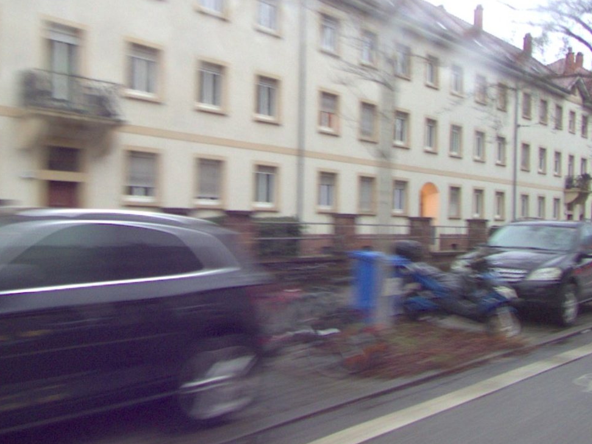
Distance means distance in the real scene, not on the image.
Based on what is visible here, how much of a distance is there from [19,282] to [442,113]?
2942cm

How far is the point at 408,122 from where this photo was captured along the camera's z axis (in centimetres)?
2910

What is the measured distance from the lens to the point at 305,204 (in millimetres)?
23169

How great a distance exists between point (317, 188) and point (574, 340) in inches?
571

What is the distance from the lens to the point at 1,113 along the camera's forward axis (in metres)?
13.8

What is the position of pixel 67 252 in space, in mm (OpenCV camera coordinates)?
(-1525, 198, 3850)

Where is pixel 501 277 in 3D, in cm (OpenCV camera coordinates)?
(336, 90, 1102)

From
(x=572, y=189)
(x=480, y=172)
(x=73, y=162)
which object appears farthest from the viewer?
(x=572, y=189)

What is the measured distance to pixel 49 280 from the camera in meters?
3.70

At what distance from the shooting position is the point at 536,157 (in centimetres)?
4047

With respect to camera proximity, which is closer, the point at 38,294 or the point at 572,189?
the point at 38,294

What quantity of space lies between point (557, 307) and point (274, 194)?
1237 centimetres

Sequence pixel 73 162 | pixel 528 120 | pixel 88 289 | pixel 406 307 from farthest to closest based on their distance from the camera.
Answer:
pixel 528 120 > pixel 73 162 > pixel 406 307 > pixel 88 289

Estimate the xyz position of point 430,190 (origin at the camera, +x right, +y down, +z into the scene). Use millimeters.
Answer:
(6328, -1472, 31358)

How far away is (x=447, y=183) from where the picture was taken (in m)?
31.6

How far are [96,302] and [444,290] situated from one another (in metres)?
6.88

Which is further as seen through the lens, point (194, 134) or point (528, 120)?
point (528, 120)

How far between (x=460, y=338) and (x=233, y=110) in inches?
515

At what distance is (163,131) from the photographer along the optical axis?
17785 millimetres

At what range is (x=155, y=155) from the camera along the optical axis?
58.3 feet

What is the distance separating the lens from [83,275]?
3.85 meters

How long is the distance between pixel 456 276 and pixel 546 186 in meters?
34.6

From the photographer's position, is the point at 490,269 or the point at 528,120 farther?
the point at 528,120
